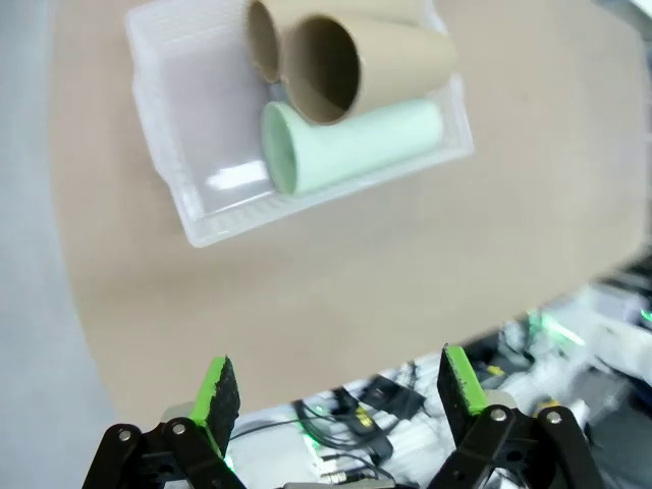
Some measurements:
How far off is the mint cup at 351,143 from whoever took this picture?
12.0 in
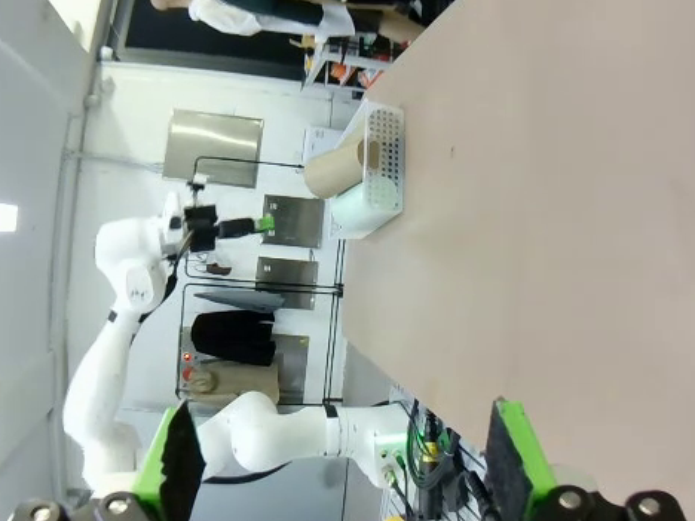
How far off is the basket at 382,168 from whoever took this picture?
35.4 in
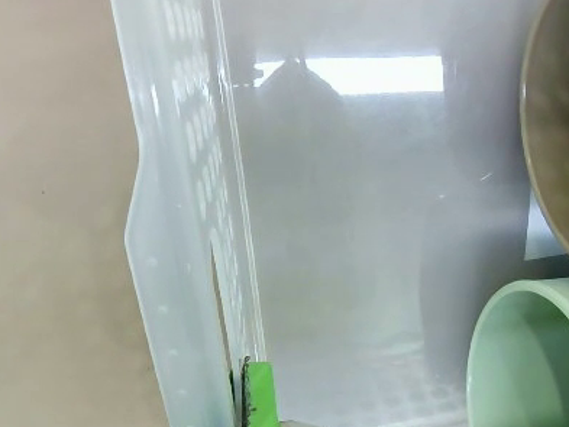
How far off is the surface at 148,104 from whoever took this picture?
3.4 in
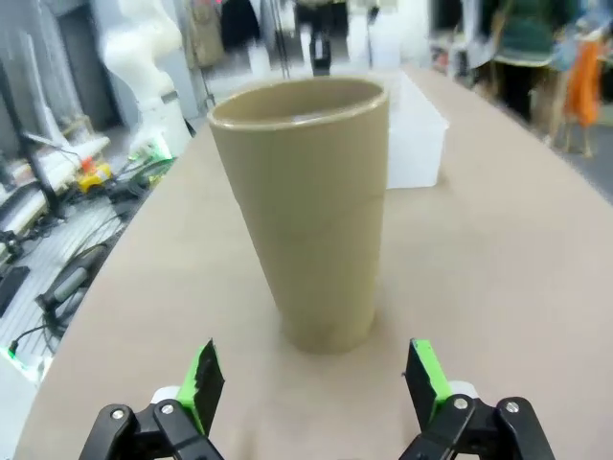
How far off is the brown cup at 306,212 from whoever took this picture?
5.8 in
